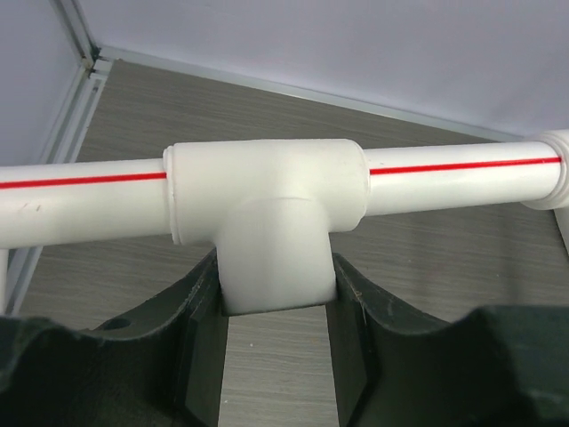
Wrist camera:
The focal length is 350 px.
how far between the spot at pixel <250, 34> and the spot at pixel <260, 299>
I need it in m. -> 0.55 meters
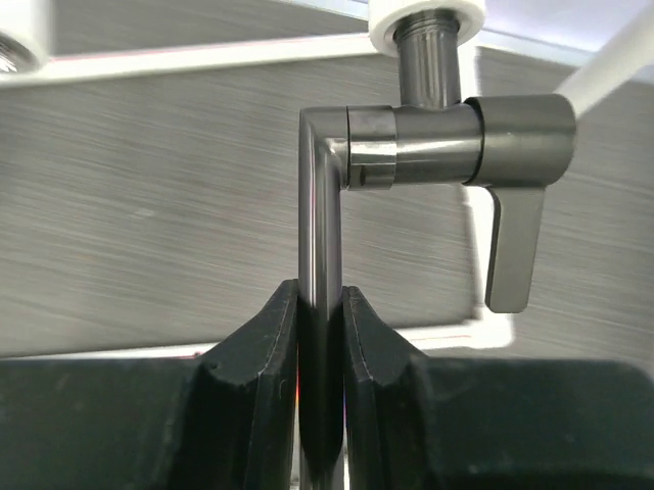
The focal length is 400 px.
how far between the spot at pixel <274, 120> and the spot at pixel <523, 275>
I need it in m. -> 0.44 meters
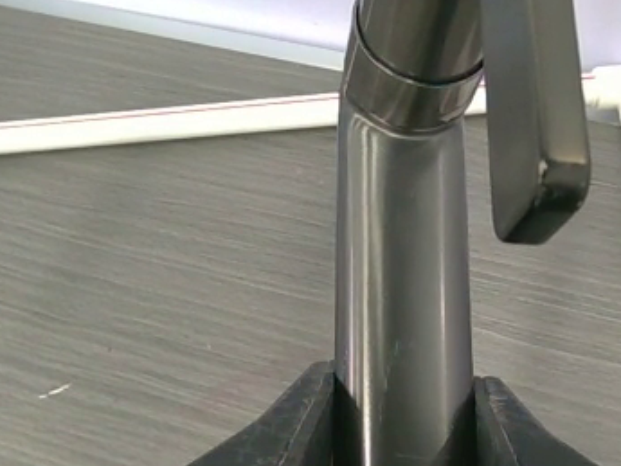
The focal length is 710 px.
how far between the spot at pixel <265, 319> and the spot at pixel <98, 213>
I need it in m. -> 0.17 meters
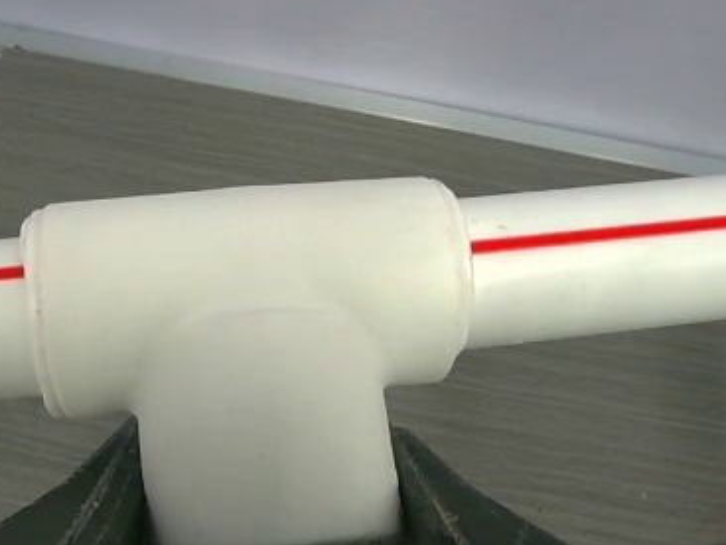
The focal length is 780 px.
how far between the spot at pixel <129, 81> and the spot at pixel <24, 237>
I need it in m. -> 0.55 meters
